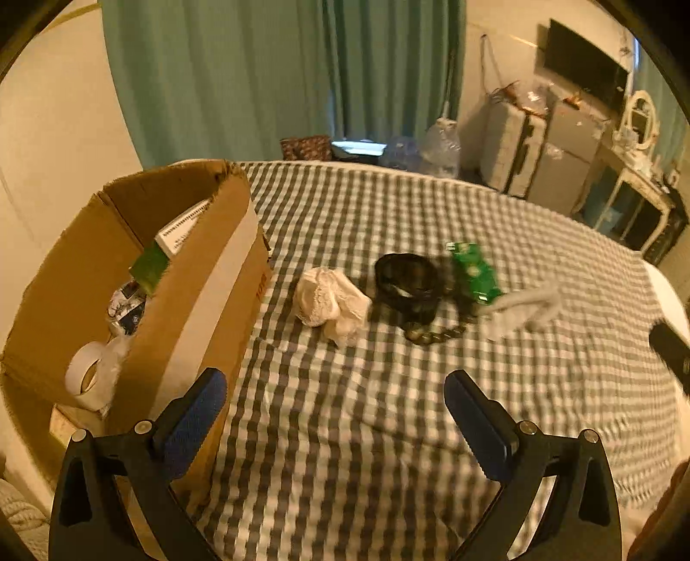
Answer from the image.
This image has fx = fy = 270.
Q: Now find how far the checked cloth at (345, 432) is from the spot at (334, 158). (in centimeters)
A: They're about 164.3 centimeters apart.
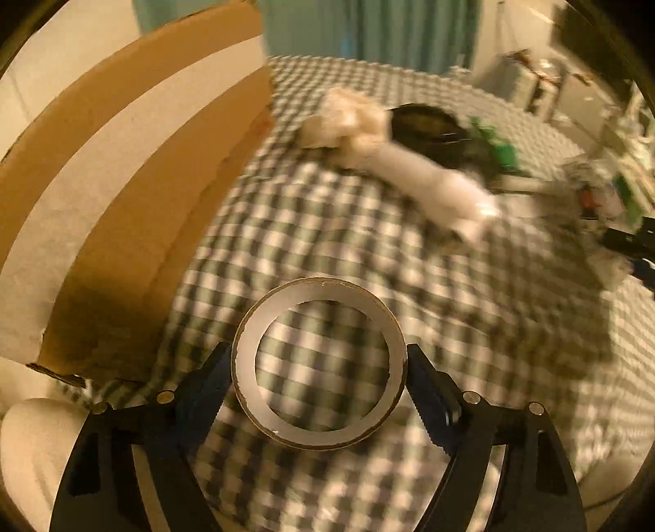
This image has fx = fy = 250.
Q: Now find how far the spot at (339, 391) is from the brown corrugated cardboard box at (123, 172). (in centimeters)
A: They're about 14.8 centimeters apart.
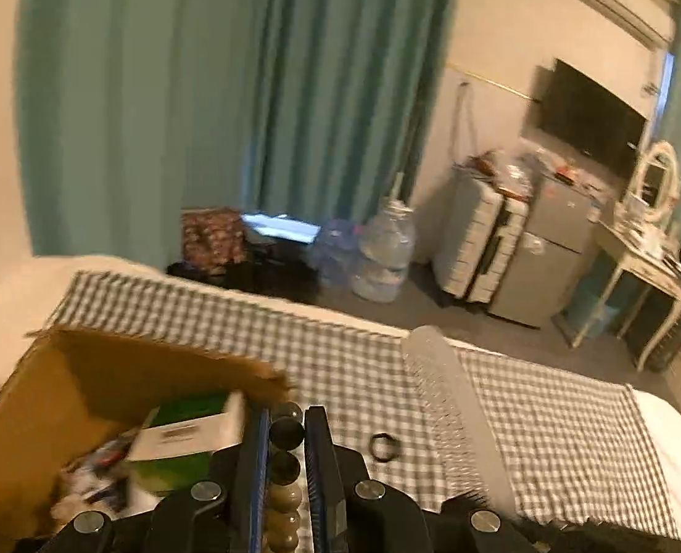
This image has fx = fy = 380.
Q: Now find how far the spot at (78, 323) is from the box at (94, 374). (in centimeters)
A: They're about 18.7 centimeters apart.
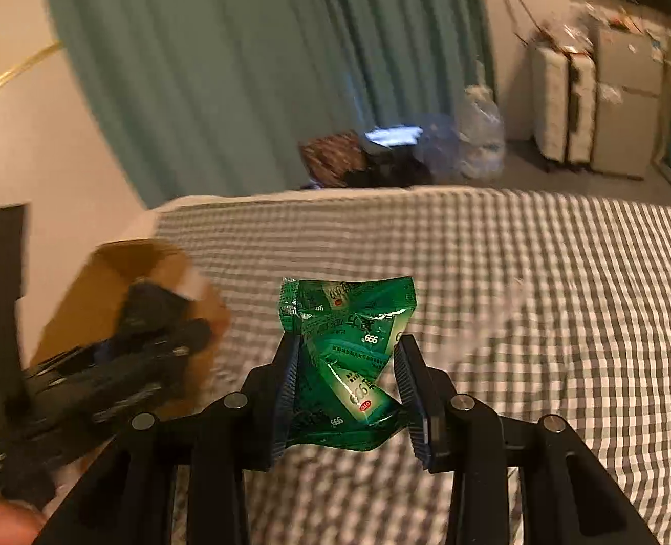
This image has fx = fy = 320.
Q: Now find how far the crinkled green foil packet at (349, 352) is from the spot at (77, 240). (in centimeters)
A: They're about 75.6 centimeters apart.
